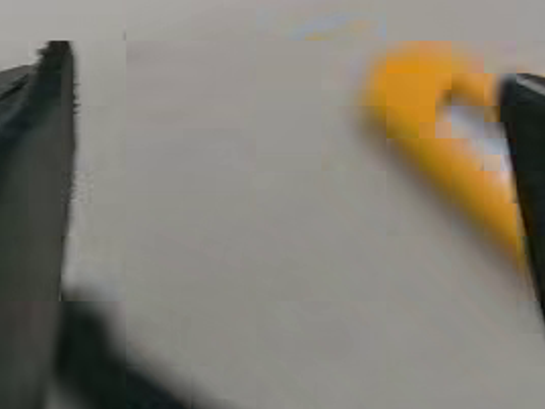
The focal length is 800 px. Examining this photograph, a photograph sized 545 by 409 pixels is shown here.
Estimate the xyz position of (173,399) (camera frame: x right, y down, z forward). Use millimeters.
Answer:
(-21, 42, 175)

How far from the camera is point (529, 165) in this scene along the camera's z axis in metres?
0.092

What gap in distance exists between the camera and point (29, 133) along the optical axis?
7.1 cm

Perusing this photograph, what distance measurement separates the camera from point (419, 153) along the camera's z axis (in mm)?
194

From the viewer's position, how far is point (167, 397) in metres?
0.176

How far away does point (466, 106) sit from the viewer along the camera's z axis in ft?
0.658

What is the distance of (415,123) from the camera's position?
0.197m

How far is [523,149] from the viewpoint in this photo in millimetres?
93

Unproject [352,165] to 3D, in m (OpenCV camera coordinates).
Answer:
(0.020, -0.010, 0.198)

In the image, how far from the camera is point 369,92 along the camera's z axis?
20.6 cm

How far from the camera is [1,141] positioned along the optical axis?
0.221 ft
